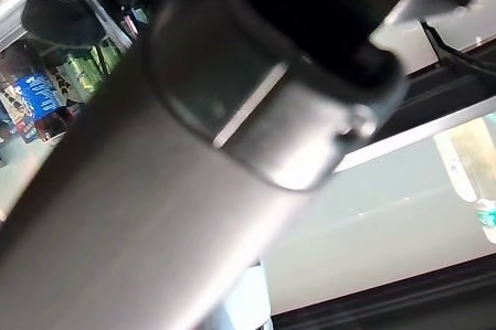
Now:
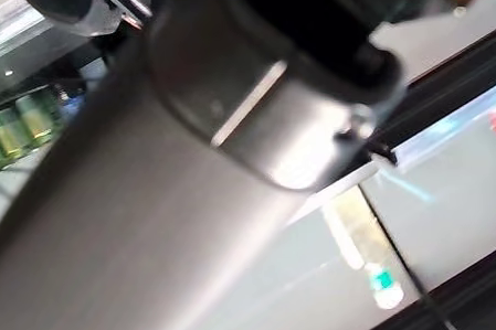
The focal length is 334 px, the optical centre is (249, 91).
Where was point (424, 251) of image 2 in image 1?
out of view
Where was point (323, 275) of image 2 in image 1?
[417, 206]
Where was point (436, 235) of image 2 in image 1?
out of view
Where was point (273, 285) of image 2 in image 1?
[363, 207]
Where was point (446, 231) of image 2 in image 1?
out of view
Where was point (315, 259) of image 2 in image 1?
[410, 190]
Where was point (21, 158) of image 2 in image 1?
hidden
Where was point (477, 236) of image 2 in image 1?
out of view
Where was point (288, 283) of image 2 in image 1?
[379, 208]
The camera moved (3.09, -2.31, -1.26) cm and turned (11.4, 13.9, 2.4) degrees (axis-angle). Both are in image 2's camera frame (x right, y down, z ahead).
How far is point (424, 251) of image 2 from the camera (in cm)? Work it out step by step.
Same point in image 1: out of view, so can't triangulate
Estimated depth ≈ 66.7 cm
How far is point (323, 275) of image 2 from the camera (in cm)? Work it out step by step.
Same point in image 1: (417, 206)
Lens distortion: small
Corrected for the turn = (417, 206) rotated by (-11.4, -13.9, -2.4) degrees = (340, 266)
Parallax in x = 340 - 323 = 17 px
Pixels from centre = 340 - 249 = 91 px
Depth = (focal length * move right - pixels from centre * move ahead) / parallax = (334 * 3.09 - 91 * (-1.26)) / 17 = (1032.06 - (-114.66)) / 17 = 1146.72 / 17 = 67.5 cm
